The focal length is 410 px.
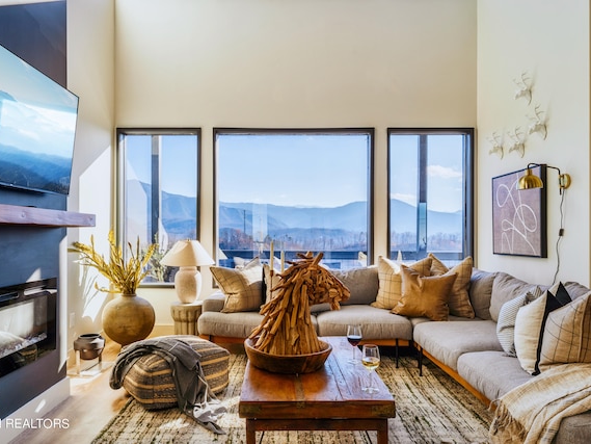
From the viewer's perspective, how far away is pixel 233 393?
3079 mm

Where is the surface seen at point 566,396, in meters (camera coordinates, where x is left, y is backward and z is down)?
(-1.22, -1.83, 0.79)

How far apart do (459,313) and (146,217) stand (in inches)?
141

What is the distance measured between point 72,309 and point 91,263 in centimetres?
49

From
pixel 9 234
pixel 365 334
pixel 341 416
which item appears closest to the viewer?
pixel 341 416

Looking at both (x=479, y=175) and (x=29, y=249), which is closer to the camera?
(x=29, y=249)

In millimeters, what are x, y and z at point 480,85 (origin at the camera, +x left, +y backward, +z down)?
(-2139, -4716, -1573)

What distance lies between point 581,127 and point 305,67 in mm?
2931

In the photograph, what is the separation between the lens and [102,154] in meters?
4.59

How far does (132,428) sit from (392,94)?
163 inches

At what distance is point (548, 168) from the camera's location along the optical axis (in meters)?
3.34

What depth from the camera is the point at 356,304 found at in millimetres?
4248

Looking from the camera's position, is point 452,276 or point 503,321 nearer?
point 503,321

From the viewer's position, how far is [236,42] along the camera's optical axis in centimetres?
483

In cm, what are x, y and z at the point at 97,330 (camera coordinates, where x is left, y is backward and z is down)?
(208, -440, 113)

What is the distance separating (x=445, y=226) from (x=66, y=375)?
4.07 metres

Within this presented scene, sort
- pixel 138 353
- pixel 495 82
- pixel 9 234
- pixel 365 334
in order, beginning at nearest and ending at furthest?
pixel 9 234 < pixel 138 353 < pixel 365 334 < pixel 495 82

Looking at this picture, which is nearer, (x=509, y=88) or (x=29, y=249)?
(x=29, y=249)

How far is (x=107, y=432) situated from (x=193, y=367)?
62 cm

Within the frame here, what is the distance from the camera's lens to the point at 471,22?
478cm

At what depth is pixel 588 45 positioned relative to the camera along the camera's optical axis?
2869 mm

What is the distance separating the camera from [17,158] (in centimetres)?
243

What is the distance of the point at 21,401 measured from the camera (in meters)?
2.54
